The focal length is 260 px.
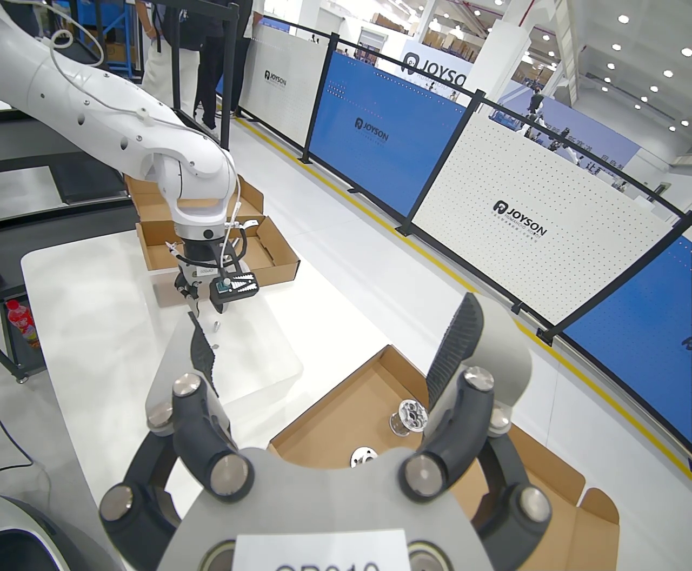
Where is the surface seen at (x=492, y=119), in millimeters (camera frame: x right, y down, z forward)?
(1001, -1094, 1600)

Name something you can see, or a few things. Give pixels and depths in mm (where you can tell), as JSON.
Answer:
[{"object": "red bottle", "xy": [20, 323]}, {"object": "bolt", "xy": [216, 325], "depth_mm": 517}]

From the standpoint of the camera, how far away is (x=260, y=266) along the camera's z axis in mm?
686

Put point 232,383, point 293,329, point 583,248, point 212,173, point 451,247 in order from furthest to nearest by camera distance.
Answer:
point 451,247
point 583,248
point 293,329
point 232,383
point 212,173

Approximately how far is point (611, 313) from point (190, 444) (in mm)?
2218

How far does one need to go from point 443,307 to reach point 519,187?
89.8 centimetres

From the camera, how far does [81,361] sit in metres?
0.42

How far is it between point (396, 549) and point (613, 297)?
2154 millimetres

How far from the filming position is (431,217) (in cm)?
201.0

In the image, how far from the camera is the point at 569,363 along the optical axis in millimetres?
1692

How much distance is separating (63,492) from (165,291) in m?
0.75

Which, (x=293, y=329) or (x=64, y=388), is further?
(x=293, y=329)

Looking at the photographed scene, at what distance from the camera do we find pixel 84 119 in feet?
0.90

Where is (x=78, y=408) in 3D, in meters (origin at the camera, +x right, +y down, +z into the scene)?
(-0.387, 0.178, 0.372)

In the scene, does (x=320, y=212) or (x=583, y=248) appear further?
(x=320, y=212)

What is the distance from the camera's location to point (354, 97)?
212.9 centimetres

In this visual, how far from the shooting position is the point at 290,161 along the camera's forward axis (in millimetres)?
2669

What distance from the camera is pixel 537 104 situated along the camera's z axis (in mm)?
3250
